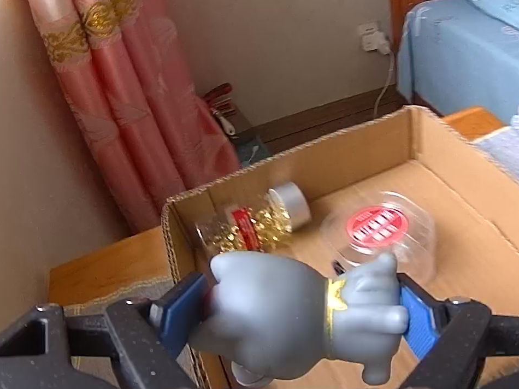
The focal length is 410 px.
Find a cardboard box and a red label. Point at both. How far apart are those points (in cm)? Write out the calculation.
Cardboard box: pixel (505, 251), depth ≈ 29.6 cm
Red label: pixel (378, 227), depth ≈ 28.8 cm
Offset across the image ≈ 11.2 cm
Depth offset = 29.6 − 28.8 = 0.8 cm
Total distance = √(offset across the image² + depth offset²) = √(11.2² + 0.8²) = 11.2 cm
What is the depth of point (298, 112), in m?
1.492
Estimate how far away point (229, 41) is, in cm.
125.5
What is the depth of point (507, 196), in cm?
28.7
